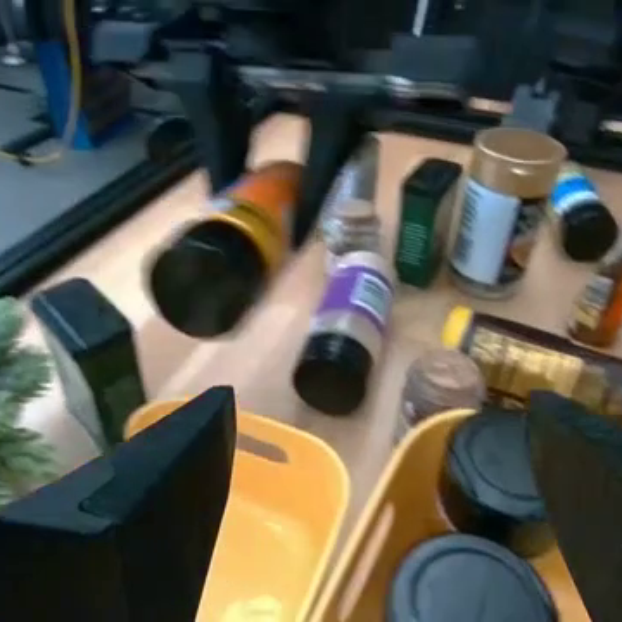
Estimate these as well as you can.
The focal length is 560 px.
Before I do anything, I need to know how wide the cap @ (334,368) is. [centimetres] Digits only.
=> 3.9
From where this photo was taken, how far away is the cap @ (334,368)? [centimetres] Digits only.
=> 31.0
How far is it from the cap @ (334,368) over to the bottle @ (579,215)? [centimetres] Digits only.
=> 27.2
How far off is the bottle @ (579,215) from whoever took this picture? [centimetres] Digits only.
=> 45.2
